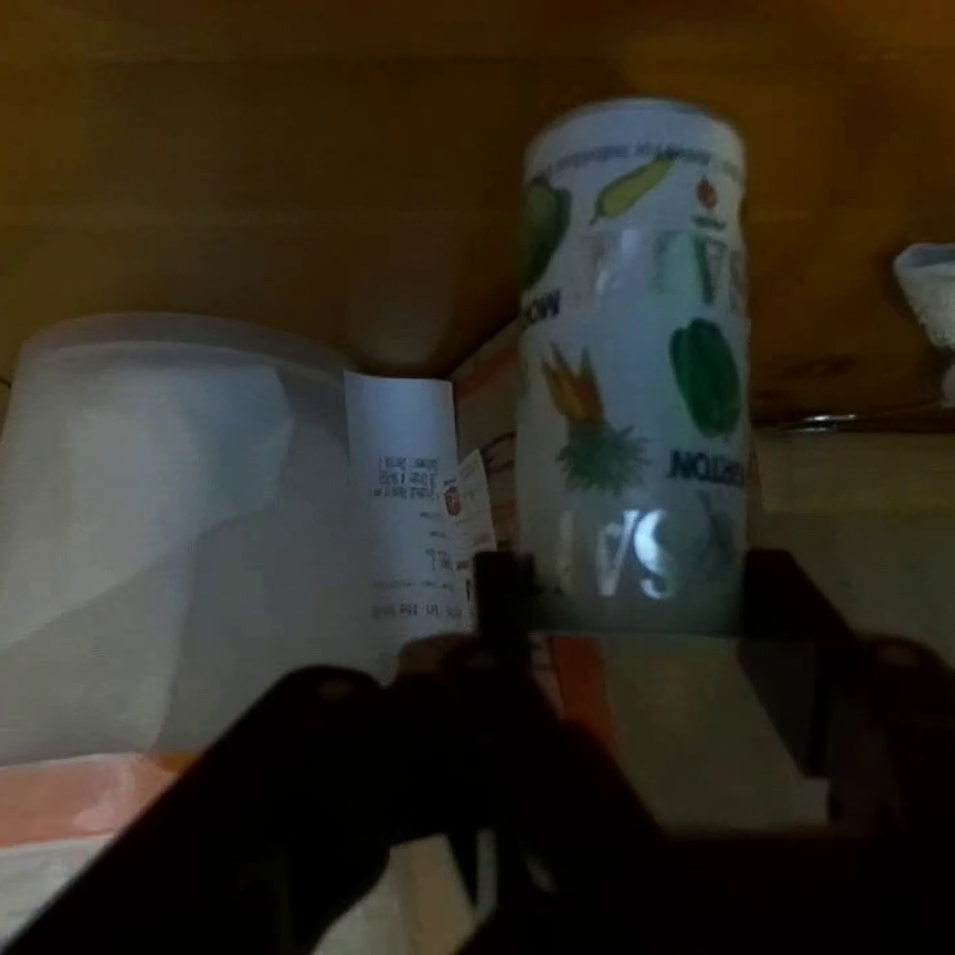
distance camera to the container (cm)	15.7
the container real-world length (cm)	8.8
object width the container (cm)	3.9
